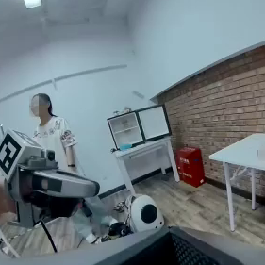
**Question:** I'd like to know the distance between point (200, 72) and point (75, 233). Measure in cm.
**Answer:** 262

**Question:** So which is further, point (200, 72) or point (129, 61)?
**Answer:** point (129, 61)

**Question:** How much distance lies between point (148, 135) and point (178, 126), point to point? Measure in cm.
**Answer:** 54

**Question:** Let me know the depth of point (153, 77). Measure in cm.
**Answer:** 230

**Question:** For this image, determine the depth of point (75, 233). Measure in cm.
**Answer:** 170

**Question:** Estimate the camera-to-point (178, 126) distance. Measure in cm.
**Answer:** 221

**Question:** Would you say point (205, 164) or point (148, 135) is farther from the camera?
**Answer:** point (148, 135)

